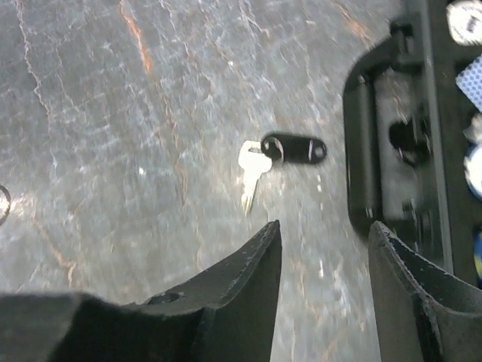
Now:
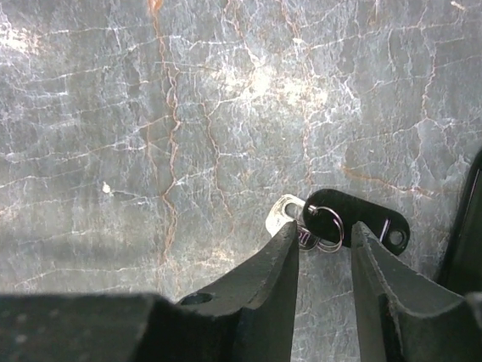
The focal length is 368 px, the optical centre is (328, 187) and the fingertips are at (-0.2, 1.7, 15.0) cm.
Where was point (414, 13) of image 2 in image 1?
[288, 32]
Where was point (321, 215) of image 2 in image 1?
[270, 146]
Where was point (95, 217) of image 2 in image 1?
[138, 189]
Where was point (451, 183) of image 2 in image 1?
[337, 109]
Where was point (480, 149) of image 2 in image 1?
[344, 84]
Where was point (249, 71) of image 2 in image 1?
[208, 85]
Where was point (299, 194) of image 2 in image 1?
[253, 139]
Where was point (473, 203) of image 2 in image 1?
[347, 110]
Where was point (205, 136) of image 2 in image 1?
[192, 125]
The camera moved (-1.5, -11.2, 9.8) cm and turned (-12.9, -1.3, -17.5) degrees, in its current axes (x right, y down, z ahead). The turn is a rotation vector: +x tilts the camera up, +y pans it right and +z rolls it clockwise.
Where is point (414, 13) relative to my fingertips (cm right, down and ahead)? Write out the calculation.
In image 1: (288, 32)
Lens distortion: small
With the camera's turn undone = (288, 32) rotated by (12.9, 1.3, 17.5) degrees = (360, -81)
Disparity in y = -81 − 13 = -94 px
Pixels from centre = -81 − 187 = -268 px
Depth = (focal length × move down − pixels from centre × move ahead) ÷ disparity = (368 × (-11.2) − (-268) × 9.8) ÷ (-94) = (-4121.6 − (-2626.4)) ÷ (-94) = -1495.2 ÷ (-94) = 15.9 cm
Right of the camera = (x − centre x) × depth ÷ focal length = (414 − 328) × 15.9 ÷ 368 = 3.7 cm
Down from the camera = (y − centre y) × depth ÷ focal length = (13 − 187) × 15.9 ÷ 368 = -7.5 cm
From the fingertips = (right, down, depth) − fingertips = (3.7, -7.5, 15.9) − (-0.2, 1.7, 15.0) = (3.9, -9.2, 0.9) cm
Between the fingers? no
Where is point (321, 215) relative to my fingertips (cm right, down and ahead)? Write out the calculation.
In image 1: (270, 146)
Lens distortion: small
With the camera's turn undone = (270, 146) rotated by (12.9, 1.3, 17.5) degrees = (304, 44)
Disparity in y = 44 − 215 = -171 px
Pixels from centre = 44 − 187 = -143 px
Depth = (focal length × move down − pixels from centre × move ahead) ÷ disparity = (368 × (-11.2) − (-143) × 9.8) ÷ (-171) = (-4121.6 − (-1401.4)) ÷ (-171) = -2720.2 ÷ (-171) = 15.9 cm
Right of the camera = (x − centre x) × depth ÷ focal length = (321 − 328) × 15.9 ÷ 368 = -0.3 cm
Down from the camera = (y − centre y) × depth ÷ focal length = (215 − 187) × 15.9 ÷ 368 = 1.2 cm
From the fingertips = (right, down, depth) − fingertips = (-0.3, 1.2, 15.9) − (-0.2, 1.7, 15.0) = (-0.1, -0.5, 0.9) cm
Between the fingers? maybe
